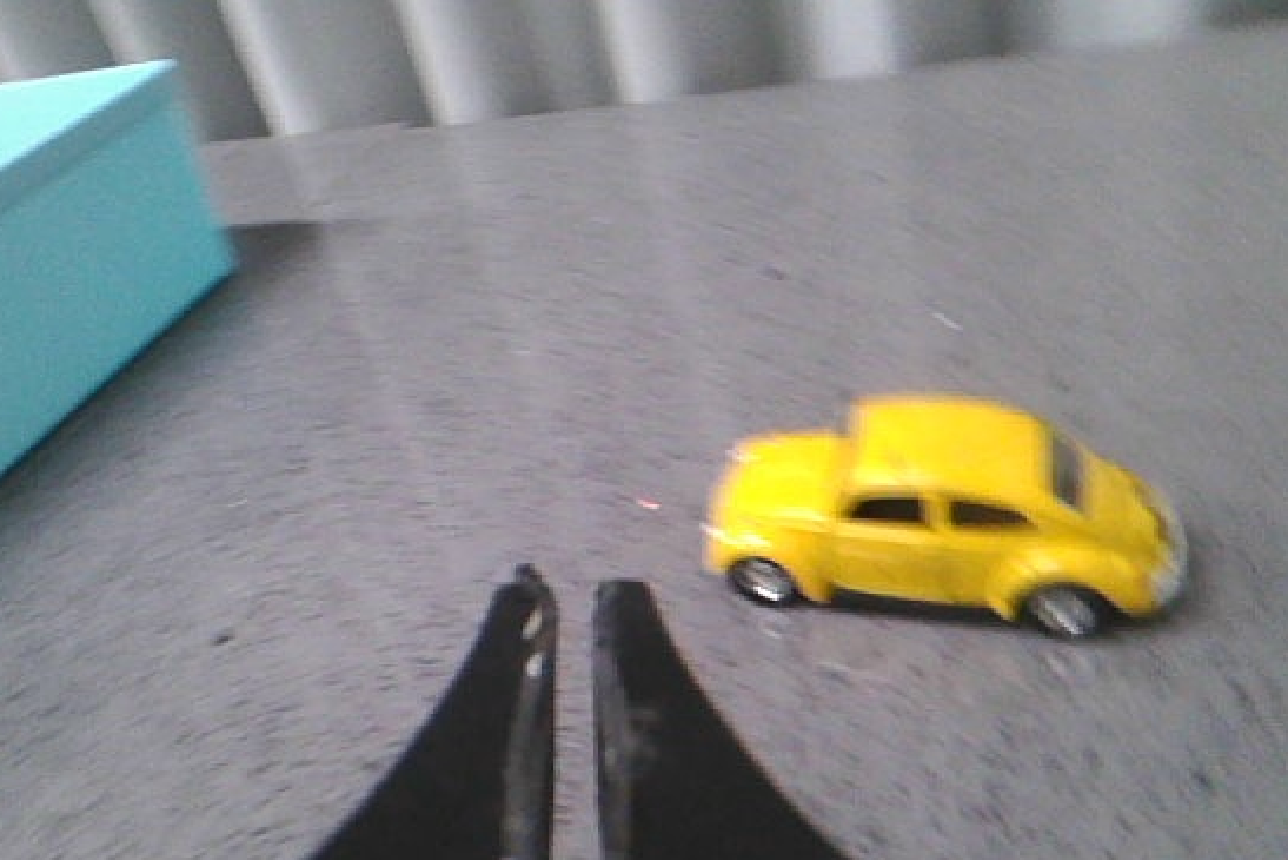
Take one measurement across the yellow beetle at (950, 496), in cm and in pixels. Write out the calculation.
Physical span ≈ 5.0 cm
Endpoints: (939, 601), (962, 398)
Apparent span = sqrt((962 - 939)^2 + (601 - 398)^2) = 204 px
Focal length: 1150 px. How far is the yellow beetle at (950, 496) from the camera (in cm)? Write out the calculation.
Distance = focal length * physical span / apparent span = 1150 * 5.0 / 204 = 28.2 cm
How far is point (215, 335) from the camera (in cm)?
51.0
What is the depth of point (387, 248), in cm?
55.6
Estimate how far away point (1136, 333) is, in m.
0.363
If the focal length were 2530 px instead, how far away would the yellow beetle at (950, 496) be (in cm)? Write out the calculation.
Distance = focal length * physical span / apparent span = 2530 * 5.0 / 204 = 62.0 cm
